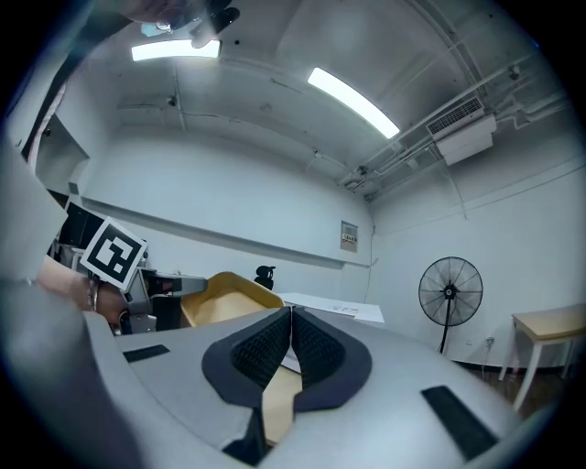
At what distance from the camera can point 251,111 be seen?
170.5 centimetres

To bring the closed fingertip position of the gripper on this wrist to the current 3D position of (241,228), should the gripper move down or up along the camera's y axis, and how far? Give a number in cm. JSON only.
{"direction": "up", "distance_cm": 13.5}

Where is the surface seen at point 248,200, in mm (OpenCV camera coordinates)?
(-669, -506, 1937)

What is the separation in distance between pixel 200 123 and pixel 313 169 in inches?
86.73

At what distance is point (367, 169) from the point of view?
6.692ft

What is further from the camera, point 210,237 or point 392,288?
point 392,288

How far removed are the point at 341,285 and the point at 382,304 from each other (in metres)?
0.936

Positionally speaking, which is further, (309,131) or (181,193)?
(309,131)

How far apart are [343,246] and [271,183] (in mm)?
1732

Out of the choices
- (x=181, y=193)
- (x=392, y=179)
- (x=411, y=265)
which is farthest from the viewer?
(x=392, y=179)

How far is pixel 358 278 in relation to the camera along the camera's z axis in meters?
2.609

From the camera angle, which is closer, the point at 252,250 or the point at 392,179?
the point at 252,250

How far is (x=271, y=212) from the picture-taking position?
2.050 m

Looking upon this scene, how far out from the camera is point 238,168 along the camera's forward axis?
1.954 m

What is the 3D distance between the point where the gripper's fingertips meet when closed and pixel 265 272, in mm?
1576

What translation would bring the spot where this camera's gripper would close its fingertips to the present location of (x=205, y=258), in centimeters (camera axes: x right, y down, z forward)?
(-119.2, 27.6, 155.9)

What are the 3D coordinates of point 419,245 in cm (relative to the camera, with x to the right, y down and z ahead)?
(215.2, 19.6, 186.9)

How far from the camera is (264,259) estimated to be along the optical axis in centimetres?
200.2

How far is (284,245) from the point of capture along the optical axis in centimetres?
204.7

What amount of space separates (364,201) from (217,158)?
3181mm

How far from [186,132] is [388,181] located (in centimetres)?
407.0

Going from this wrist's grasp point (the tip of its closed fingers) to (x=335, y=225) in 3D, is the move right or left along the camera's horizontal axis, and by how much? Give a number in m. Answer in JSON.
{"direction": "right", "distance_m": 0.788}

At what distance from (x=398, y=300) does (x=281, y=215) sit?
2.538m

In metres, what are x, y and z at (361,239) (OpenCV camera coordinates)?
(1.431, 0.108, 2.762)

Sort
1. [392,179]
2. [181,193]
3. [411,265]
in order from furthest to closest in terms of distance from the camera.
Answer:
1. [392,179]
2. [411,265]
3. [181,193]

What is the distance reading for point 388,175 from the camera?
2515mm

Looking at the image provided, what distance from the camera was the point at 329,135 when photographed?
6.587ft
